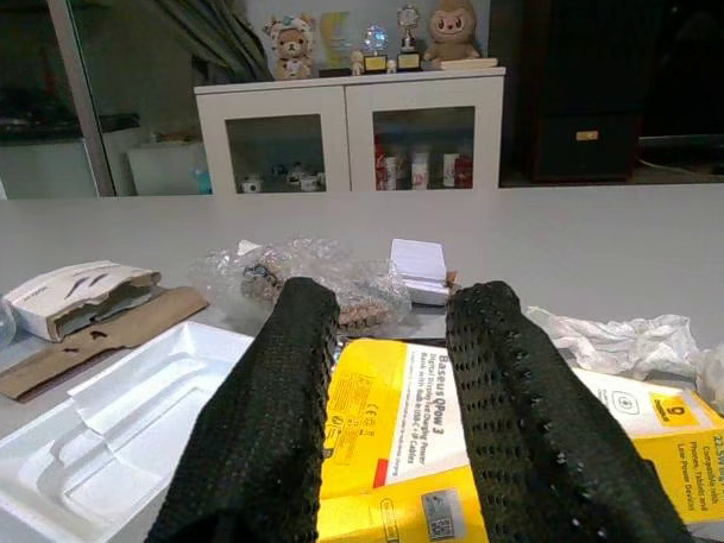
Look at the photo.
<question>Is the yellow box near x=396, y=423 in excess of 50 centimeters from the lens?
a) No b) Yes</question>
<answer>a</answer>
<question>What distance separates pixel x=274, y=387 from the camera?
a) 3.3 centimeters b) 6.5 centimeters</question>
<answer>b</answer>
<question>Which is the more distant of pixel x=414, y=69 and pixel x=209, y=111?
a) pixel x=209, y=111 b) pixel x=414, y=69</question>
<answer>b</answer>
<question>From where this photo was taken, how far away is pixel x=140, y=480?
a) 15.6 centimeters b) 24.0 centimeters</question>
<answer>b</answer>
